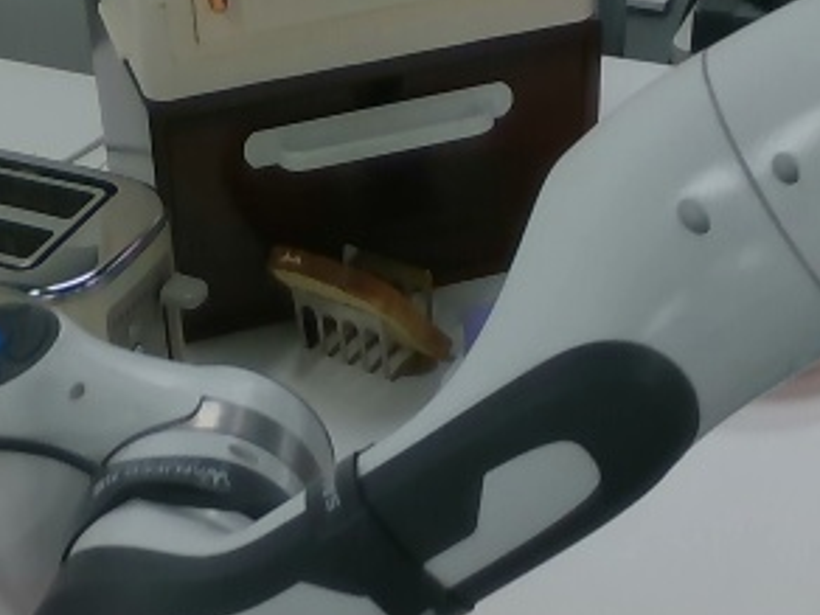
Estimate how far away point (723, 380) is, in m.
0.55
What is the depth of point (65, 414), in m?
0.66
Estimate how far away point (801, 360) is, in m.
0.56
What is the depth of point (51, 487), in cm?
67.0
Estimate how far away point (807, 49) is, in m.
0.54
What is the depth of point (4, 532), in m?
0.67
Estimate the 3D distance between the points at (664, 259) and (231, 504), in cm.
18.4
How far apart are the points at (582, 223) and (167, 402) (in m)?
0.19
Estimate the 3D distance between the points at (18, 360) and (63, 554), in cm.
8.7
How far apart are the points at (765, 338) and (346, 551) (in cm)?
15.1
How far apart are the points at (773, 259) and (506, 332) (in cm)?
8.6
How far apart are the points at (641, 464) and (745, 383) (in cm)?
4.5
